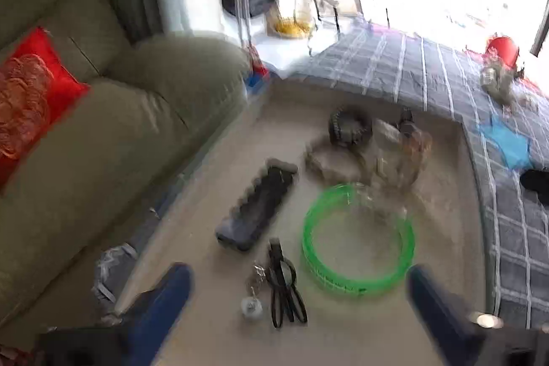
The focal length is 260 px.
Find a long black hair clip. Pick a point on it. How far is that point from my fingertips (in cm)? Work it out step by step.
Where the fingertips would meet: pixel (298, 258), depth ≈ 13.1 cm
Long black hair clip: pixel (257, 210), depth ≈ 17.8 cm
Ahead = object depth − fingertip depth = 17.8 − 13.1 = 4.7 cm
Right of the fingertips ≈ -2.9 cm
Down from the fingertips ≈ -2.1 cm
Total distance = √(ahead² + right² + down²) = √(4.7² + (-2.9)² + (-2.1)²) = 5.9 cm
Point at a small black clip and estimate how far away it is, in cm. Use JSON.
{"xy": [284, 290], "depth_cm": 14.5}
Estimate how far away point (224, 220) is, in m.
0.170
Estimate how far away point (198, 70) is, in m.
0.455
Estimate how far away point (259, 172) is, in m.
0.204
